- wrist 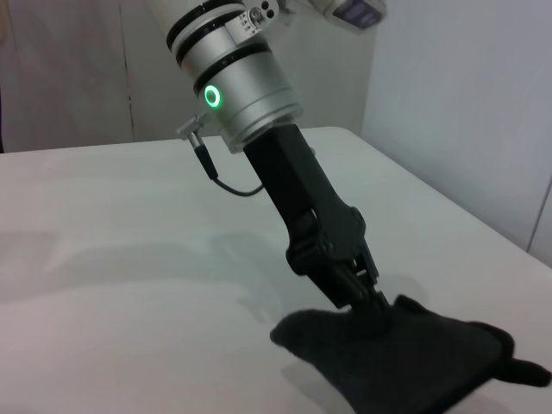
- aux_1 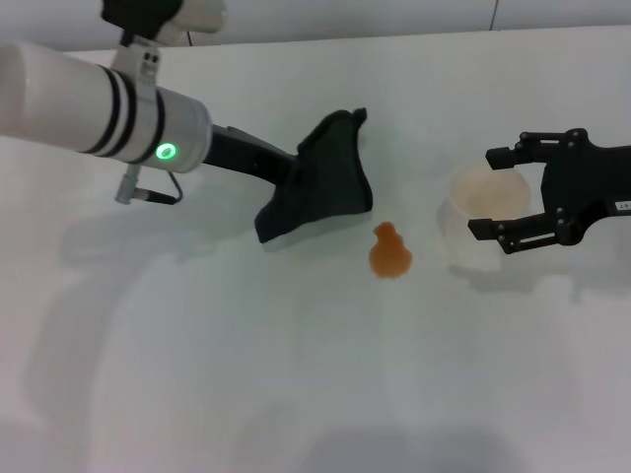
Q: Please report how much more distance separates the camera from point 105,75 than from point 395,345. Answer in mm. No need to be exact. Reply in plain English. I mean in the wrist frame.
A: Just about 1461 mm.
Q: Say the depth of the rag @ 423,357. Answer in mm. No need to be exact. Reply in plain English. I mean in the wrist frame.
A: That's 279 mm.
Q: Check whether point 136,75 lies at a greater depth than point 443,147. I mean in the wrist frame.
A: yes
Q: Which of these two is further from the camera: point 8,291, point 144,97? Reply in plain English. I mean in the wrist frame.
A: That's point 144,97.
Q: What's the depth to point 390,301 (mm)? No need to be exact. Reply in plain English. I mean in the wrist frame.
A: Depth: 473 mm.
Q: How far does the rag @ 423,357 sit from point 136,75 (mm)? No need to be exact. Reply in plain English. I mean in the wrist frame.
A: Straight line: 1722 mm.
